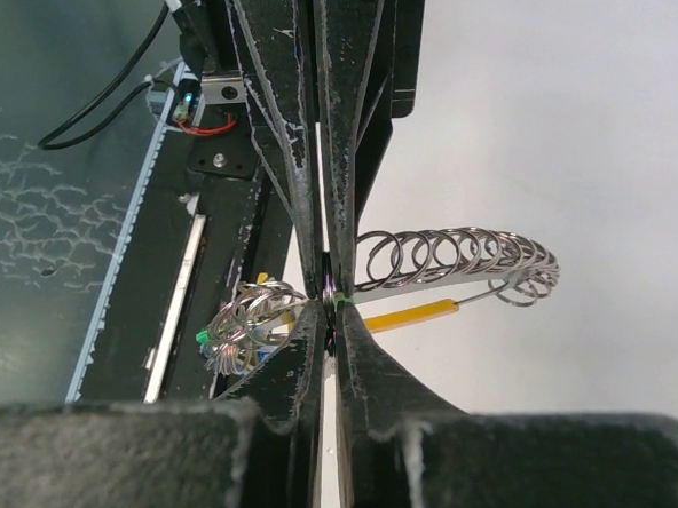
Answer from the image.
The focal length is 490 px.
Query: Who's closer to the camera, pixel (71, 298) or pixel (313, 72)?
A: pixel (71, 298)
B: pixel (313, 72)
Result: B
Query: how far away is pixel (569, 352) from the camera in this shot
A: 45.1 cm
B: 74.2 cm
Result: A
Query: If you measured straight from pixel (377, 56) to pixel (141, 113) with a ruler, what would you get?
A: 45.8 cm
B: 94.2 cm
C: 193.8 cm
Result: A
Query: Judge whether pixel (141, 113) lies more than 100 cm away from the camera.
A: Yes
B: No
Result: B
Query: From the camera, how far is pixel (123, 363)?
A: 22.9 cm
B: 11.8 cm
C: 6.1 cm
D: 44.4 cm
Result: D
Query: Any idea how far pixel (71, 298) is from pixel (569, 352)?
A: 47.0 cm
B: 100.6 cm
Result: A
Query: pixel (385, 402) further than 3.2 cm from cam
A: Yes
B: No
Result: A
Query: Judging from the image, how far is pixel (123, 363) from pixel (385, 402)?
A: 22.2 cm
B: 42.6 cm
Result: B
